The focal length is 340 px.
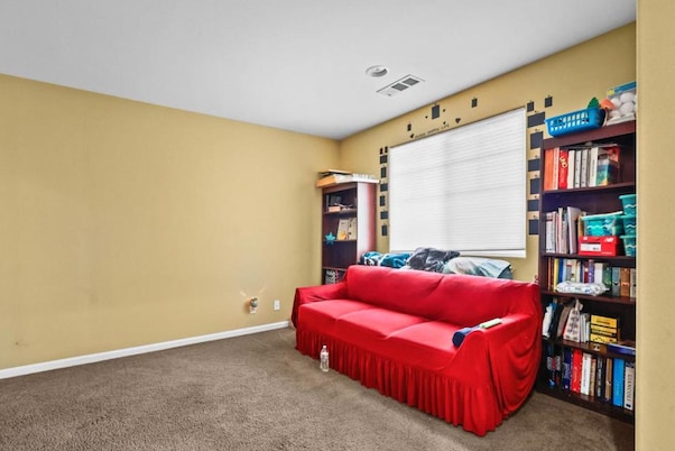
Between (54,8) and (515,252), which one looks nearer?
(54,8)

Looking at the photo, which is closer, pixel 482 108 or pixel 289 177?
pixel 482 108

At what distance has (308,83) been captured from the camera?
3209mm

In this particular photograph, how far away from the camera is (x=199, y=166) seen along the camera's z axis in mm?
3921

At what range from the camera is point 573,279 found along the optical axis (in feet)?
7.81

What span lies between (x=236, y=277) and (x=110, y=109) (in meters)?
2.19

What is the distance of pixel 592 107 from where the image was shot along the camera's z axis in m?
2.20

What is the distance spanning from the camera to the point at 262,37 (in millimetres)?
2458

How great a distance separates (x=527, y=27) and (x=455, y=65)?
598 mm

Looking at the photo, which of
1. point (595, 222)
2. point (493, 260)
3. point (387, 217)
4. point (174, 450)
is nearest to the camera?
point (174, 450)

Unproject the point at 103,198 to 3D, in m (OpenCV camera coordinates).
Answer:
(-2.30, -0.27, 3.37)

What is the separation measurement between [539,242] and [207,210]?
3.35 meters

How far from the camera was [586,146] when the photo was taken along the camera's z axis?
90.8 inches

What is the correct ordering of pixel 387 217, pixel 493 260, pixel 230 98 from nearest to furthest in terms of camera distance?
pixel 493 260
pixel 230 98
pixel 387 217

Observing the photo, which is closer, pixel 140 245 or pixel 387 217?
pixel 140 245

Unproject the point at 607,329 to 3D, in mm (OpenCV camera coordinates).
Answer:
(1744, 672, 2185)

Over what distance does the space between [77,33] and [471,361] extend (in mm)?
3365

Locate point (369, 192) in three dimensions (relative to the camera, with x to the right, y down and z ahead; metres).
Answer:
(0.41, -0.42, 4.35)

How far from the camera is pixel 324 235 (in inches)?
192

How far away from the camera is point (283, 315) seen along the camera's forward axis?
4.50m

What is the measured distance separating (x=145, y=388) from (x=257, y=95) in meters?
2.81

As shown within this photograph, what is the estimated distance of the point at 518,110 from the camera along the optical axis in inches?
116

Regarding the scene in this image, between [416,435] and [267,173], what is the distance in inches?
134
